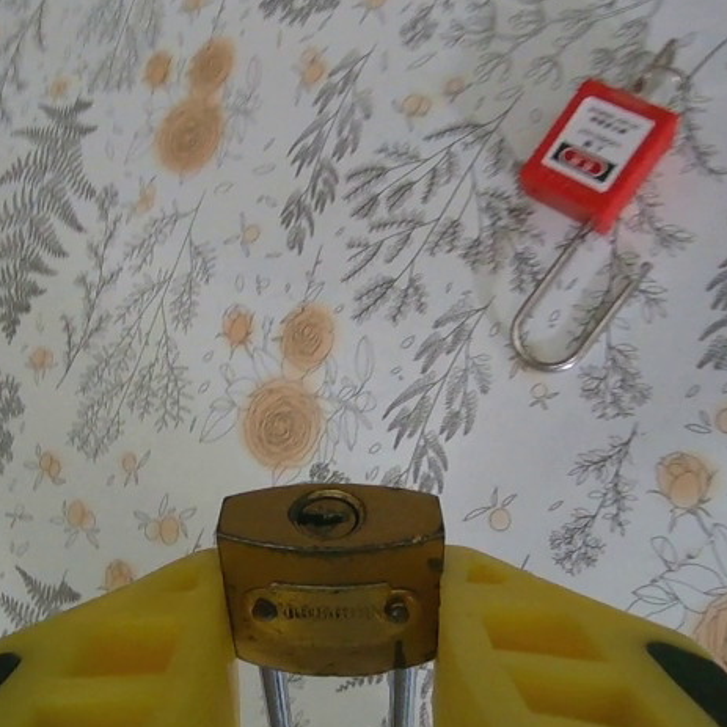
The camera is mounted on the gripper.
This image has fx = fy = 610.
Measured point to point, the flowered table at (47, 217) and the red tag at (597, 151) are 0.31 m apart.
Comparing how far the flowered table and the red tag are from the camera, the nearer is the red tag.
From the lens, the brass padlock is about 0.08 m away.
The red tag is approximately 0.04 m in width.
